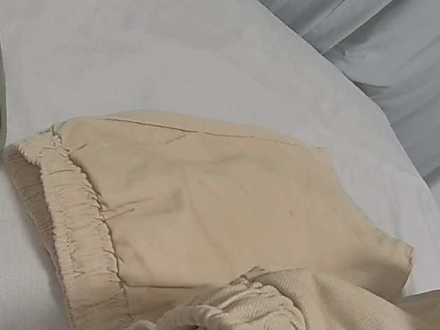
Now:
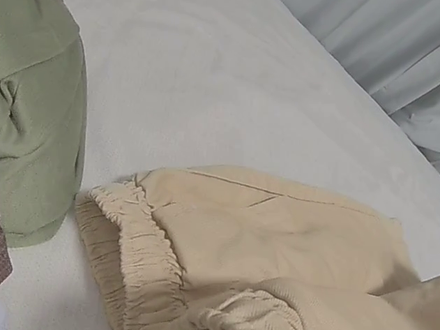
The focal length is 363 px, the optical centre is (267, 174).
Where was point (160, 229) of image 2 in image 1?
[76, 166]
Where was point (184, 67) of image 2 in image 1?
[96, 27]
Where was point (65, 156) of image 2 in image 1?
out of view
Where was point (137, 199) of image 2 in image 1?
[54, 145]
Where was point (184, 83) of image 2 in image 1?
[96, 42]
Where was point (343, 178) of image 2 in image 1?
[266, 115]
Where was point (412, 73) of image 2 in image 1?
[341, 11]
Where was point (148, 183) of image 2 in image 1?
[63, 130]
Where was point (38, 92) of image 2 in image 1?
out of view
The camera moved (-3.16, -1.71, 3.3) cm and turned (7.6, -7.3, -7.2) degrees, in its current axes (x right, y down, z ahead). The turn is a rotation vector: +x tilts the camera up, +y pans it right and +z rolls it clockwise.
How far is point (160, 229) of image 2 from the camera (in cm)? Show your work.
Match in image 1: (76, 166)
Lens distortion: too large to triangulate
Depth by eye ≈ 16.9 cm
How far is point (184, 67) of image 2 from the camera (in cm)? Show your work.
Match in image 1: (96, 27)
Lens distortion: too large to triangulate
Depth by eye ≈ 32.1 cm
